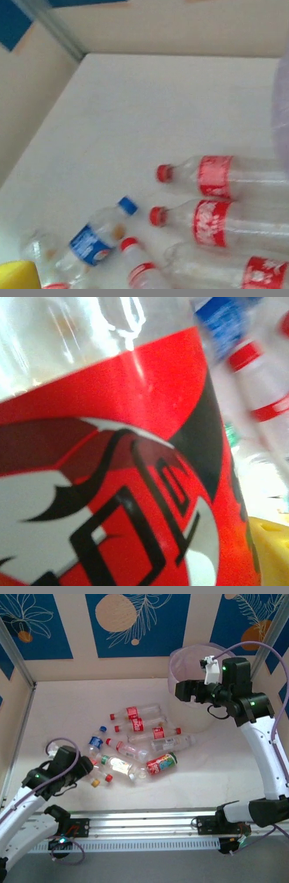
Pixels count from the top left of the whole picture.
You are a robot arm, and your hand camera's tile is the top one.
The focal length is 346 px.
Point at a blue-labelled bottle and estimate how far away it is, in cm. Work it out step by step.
Pixel: (93, 241)
Endpoints: (61, 273), (133, 201)
Apparent span = sqrt((133 - 61)**2 + (273 - 201)**2) = 102 px
Physical span ~ 15.0 cm
Depth = focal length * physical span / apparent span = 346 * 15.0 / 102 = 50.9 cm
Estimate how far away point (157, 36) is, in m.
0.736
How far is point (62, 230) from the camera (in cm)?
62.7
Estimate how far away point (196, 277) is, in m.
0.437
